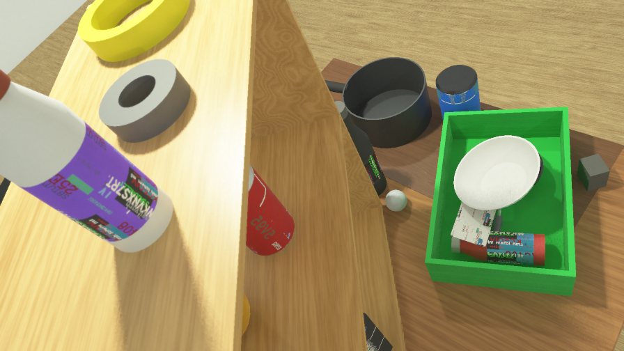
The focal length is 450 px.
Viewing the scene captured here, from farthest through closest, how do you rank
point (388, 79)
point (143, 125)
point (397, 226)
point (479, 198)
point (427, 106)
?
1. point (388, 79)
2. point (427, 106)
3. point (397, 226)
4. point (479, 198)
5. point (143, 125)

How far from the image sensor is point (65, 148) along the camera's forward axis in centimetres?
20.8

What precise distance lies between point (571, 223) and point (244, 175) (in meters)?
0.56

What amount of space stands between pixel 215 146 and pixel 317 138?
0.35m

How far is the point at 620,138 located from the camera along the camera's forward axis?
1.74m

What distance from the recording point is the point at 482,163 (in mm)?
771

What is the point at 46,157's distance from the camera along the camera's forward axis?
202 millimetres

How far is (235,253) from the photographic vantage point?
238 millimetres

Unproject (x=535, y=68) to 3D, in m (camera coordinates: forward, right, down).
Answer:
(2.072, 1.029, -0.493)

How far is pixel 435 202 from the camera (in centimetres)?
73.7

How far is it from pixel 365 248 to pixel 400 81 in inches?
15.40

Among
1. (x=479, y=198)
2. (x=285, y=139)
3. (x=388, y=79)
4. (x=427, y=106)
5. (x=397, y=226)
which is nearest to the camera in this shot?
(x=285, y=139)

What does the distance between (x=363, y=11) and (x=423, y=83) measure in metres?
2.03

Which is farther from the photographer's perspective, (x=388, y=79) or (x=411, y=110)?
(x=388, y=79)

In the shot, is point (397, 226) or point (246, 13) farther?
point (397, 226)

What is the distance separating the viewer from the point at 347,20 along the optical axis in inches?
109.77

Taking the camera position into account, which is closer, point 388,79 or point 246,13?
point 246,13

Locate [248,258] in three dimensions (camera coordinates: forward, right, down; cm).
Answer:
(56.3, -8.0, 10.3)

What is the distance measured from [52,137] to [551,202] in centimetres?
74.7

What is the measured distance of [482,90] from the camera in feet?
6.92

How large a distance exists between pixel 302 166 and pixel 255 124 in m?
0.10

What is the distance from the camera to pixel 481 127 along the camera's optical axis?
2.734ft

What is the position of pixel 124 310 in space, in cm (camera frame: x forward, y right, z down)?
(24.4, -10.2, 7.3)
